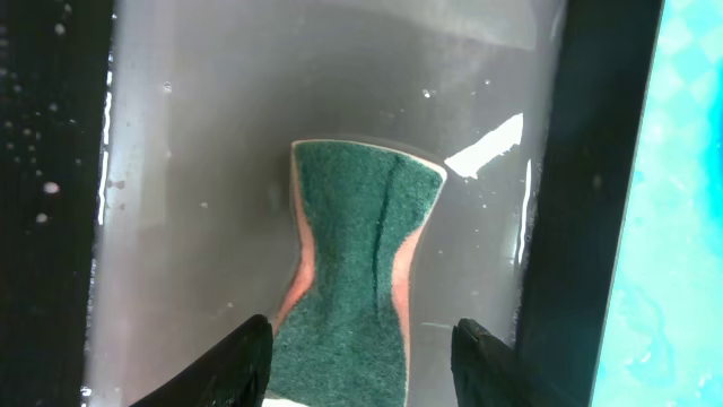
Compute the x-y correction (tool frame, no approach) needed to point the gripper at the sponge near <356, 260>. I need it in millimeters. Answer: left: 1 millimetre / up: 10 millimetres
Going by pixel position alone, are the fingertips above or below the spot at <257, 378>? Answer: above
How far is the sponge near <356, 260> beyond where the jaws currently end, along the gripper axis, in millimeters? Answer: 19 millimetres
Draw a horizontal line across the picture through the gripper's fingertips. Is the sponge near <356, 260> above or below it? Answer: above
